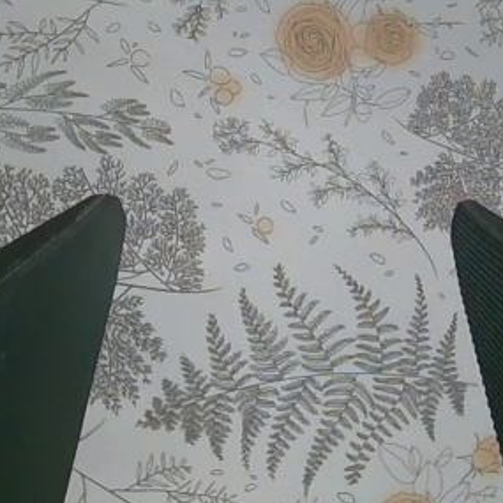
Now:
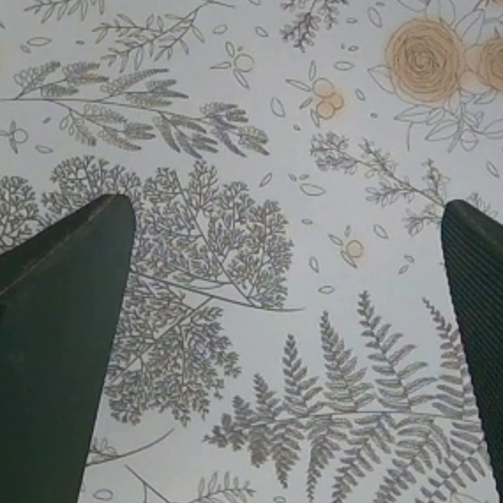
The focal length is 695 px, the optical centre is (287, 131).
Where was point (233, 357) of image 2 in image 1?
[158, 342]
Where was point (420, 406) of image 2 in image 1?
[342, 367]
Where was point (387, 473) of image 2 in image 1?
[317, 433]
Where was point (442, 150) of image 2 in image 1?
[339, 124]
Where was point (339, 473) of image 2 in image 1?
[272, 439]
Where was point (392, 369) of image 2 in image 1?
[312, 335]
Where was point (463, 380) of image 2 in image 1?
[379, 337]
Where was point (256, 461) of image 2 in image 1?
[190, 438]
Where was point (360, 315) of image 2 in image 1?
[277, 287]
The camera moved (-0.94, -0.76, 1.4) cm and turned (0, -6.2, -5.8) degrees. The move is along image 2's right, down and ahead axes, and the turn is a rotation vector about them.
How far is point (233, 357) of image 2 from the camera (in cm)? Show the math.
Same point in image 1: (158, 342)
Lens distortion: small
Corrected for the turn = (158, 342) rotated by (0, 6.2, 5.8) degrees = (214, 329)
Shift in y = 329 − 357 = -28 px
Pixels from centre = 329 − 131 = 198 px
Depth = (focal length × move down − pixels from centre × move ahead) / shift = (695 × (-0.76) − 198 × 1.4) / (-28) = (-528.2 − 277.2) / (-28) = -805.4 / (-28) = 28.8 cm
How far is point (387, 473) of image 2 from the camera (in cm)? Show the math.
Same point in image 1: (317, 433)
Lens distortion: small
Corrected for the turn = (317, 433) rotated by (0, 6.2, 5.8) degrees = (362, 441)
Shift in y = 441 − 473 = -32 px
Pixels from centre = 441 − 131 = 310 px
Depth = (focal length × move down − pixels from centre × move ahead) / shift = (695 × (-0.76) − 310 × 1.4) / (-32) = (-528.2 − 434) / (-32) = -962.2 / (-32) = 30.1 cm
